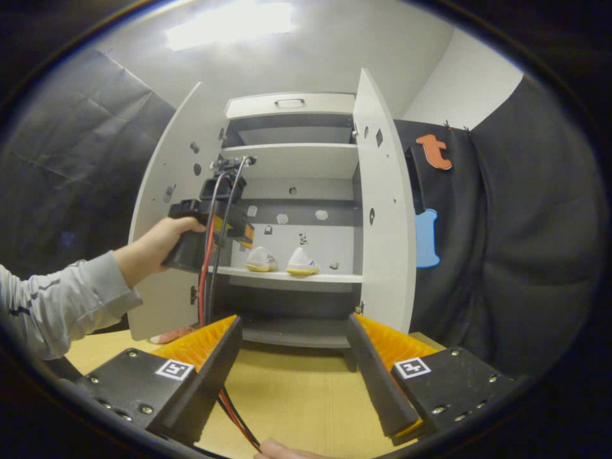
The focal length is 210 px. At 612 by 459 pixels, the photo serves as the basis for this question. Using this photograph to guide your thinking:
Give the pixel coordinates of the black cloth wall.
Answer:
[523,254]

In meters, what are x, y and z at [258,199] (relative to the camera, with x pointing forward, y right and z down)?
(0.867, -0.207, -0.151)

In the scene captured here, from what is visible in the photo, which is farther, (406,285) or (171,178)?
(171,178)

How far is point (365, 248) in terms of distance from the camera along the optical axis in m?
0.492

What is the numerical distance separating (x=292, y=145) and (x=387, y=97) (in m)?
1.922

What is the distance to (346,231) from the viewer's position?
2.679ft

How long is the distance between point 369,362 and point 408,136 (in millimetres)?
1297

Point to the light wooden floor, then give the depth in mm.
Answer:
(293, 388), 356 mm

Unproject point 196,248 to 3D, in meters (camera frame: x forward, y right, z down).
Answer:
(0.310, -0.185, 0.036)

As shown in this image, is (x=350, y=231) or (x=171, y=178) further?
(x=350, y=231)

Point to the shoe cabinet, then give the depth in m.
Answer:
(293, 105), 0.638 m

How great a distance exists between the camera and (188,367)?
0.196ft

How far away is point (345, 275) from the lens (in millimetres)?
537

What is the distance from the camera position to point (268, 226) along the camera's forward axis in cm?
84.2

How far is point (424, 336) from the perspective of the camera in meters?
0.704

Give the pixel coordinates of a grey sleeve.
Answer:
(58, 299)

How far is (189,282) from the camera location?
1.583ft

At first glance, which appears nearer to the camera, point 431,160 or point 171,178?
point 171,178

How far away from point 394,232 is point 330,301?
518 millimetres

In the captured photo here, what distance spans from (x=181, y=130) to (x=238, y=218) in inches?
13.21

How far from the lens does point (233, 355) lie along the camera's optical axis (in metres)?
0.111
